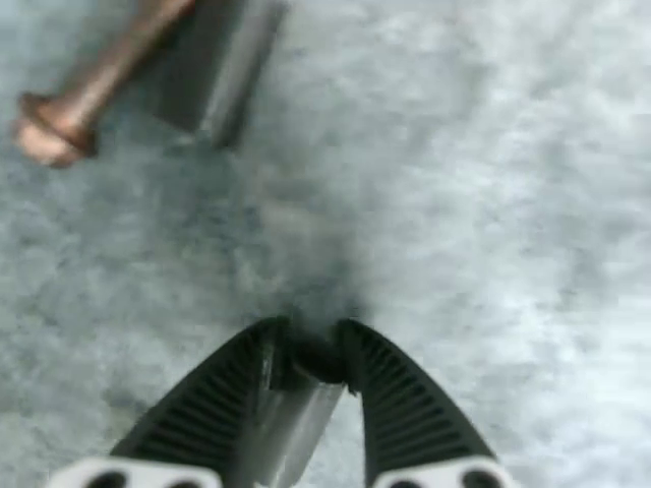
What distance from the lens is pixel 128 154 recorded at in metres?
0.119

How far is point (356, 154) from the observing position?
4.42 inches

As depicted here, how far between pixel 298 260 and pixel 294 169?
23 millimetres

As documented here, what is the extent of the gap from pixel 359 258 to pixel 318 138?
3.2 centimetres

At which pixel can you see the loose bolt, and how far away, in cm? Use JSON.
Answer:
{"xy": [86, 92], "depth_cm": 10.8}

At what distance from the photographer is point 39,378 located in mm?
135

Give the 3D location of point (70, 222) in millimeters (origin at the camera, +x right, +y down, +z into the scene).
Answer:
(-72, -6, 125)

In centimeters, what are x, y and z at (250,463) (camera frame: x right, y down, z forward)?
(-1.6, 4.0, 8.5)

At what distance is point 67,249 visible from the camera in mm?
126

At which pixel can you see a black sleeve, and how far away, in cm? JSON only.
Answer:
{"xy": [320, 364], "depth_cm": 11.6}

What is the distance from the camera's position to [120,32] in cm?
11.4

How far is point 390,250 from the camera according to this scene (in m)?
0.116

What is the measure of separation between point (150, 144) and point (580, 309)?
116 millimetres

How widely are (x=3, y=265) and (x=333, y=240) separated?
0.094 meters

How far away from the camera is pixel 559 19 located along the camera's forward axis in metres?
0.102

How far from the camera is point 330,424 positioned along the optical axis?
0.413ft

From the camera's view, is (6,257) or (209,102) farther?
(6,257)

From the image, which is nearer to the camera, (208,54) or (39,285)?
(208,54)
